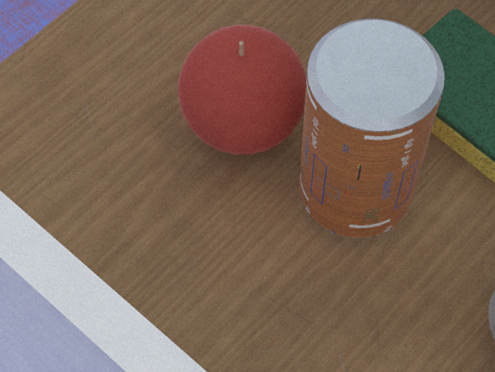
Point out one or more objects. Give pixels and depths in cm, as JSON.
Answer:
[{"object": "can", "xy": [366, 125], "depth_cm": 46.7}]

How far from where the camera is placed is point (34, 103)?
0.62m

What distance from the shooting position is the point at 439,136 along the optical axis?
599 millimetres

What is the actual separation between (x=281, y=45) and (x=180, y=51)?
0.319 feet

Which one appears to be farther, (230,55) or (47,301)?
(230,55)

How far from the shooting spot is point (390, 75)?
1.566 feet

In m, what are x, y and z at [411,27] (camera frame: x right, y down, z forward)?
(0.106, -0.102, 0.644)

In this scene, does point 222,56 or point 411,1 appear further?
point 411,1

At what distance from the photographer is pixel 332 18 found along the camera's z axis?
2.125ft

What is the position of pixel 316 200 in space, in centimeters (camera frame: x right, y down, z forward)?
(3.8, 0.8, 55.1)

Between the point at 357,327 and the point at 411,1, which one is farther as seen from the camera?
the point at 411,1

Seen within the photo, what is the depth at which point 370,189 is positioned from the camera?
1.694 ft

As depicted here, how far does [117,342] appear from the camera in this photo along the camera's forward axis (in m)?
0.38

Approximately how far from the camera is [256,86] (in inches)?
21.43

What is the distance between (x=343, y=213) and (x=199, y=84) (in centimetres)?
10.6

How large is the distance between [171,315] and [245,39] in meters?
0.16

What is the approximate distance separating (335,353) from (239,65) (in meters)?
0.16

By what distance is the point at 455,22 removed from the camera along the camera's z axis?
2.015 ft
